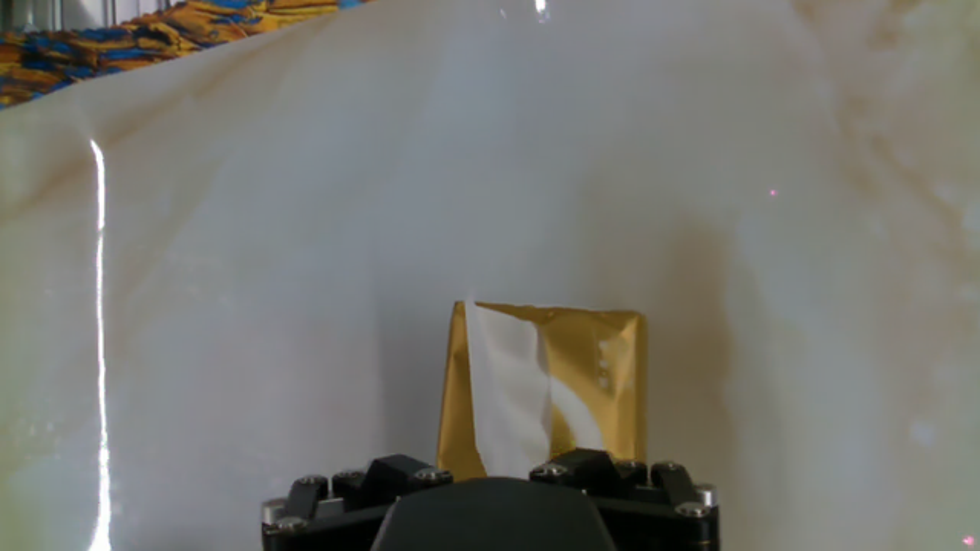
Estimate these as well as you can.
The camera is 36 centimeters above the work surface.
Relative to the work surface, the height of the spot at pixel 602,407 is 6 centimeters.
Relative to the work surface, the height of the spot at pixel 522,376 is 7 centimeters.
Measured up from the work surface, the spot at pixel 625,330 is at 6 centimeters.
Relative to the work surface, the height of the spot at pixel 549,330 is 6 centimeters.
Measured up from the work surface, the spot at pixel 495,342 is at 7 centimeters.
